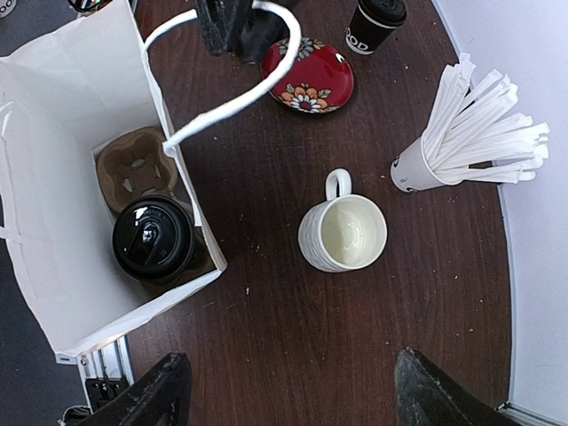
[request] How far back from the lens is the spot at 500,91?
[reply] 27.5 centimeters.
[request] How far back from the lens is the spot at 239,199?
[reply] 41.9 centimeters.
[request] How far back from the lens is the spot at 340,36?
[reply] 50.6 centimeters.
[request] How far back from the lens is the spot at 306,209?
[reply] 43.6 centimeters.
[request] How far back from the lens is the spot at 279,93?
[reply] 44.6 centimeters.
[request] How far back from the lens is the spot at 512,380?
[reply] 47.1 centimeters.
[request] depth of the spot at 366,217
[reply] 38.7 centimeters.
